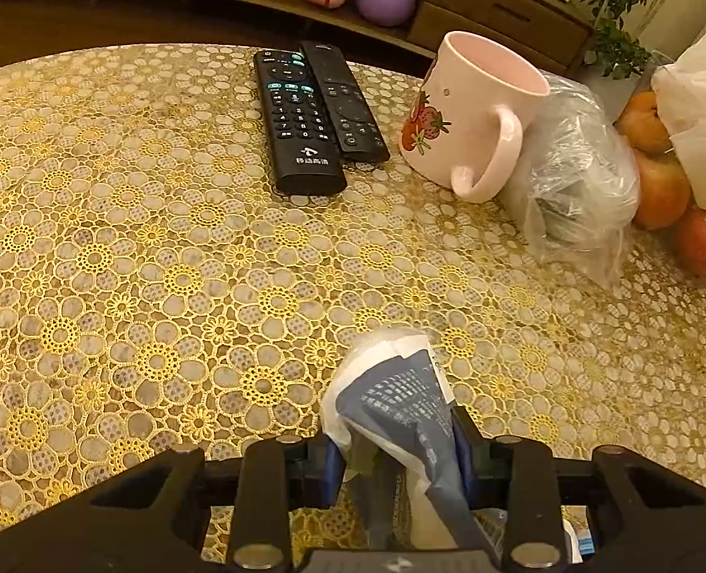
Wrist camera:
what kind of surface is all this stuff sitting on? a table with a gold floral lace cover
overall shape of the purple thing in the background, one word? round
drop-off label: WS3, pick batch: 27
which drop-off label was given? The drop-off label is WS3.
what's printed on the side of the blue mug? the mug is pink, with strawberries on it
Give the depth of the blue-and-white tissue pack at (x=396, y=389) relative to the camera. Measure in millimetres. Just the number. 120
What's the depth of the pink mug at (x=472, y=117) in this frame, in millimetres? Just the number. 285
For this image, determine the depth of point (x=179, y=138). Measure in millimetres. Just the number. 286
